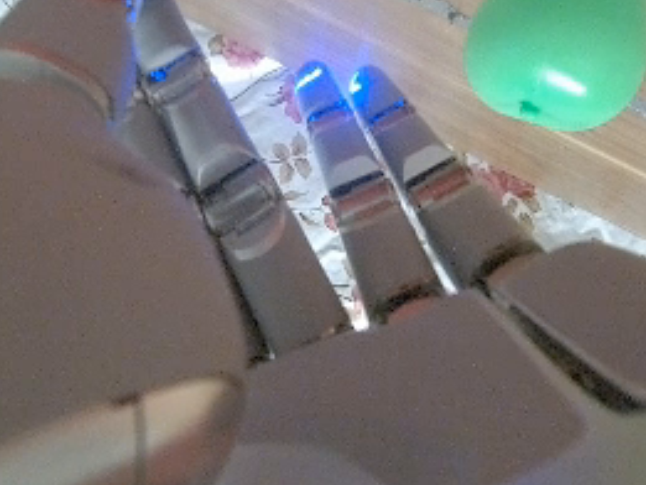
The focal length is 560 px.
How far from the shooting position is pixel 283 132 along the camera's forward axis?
57.4 centimetres

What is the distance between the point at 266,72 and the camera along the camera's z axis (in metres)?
0.58

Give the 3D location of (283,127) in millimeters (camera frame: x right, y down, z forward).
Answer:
(-42, -112, 575)

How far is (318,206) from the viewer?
571mm

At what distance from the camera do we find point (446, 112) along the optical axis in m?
0.50

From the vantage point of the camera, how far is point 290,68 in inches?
22.60

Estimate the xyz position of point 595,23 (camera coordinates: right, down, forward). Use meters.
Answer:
(0.099, -0.074, 0.201)

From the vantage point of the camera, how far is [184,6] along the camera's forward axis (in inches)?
20.93

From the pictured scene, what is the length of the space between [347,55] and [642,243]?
15.78 inches

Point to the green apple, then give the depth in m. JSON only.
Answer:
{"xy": [563, 23], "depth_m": 0.201}

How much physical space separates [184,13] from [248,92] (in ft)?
0.32

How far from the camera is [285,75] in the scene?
1.901 feet

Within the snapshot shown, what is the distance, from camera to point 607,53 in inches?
7.99
